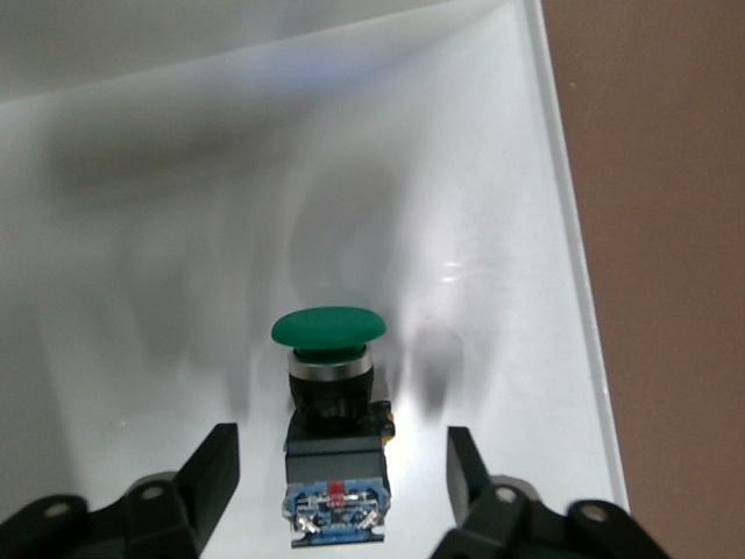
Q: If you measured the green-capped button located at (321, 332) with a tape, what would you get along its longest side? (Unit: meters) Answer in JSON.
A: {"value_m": 0.037}
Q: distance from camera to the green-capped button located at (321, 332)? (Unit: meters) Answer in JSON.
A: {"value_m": 0.148}
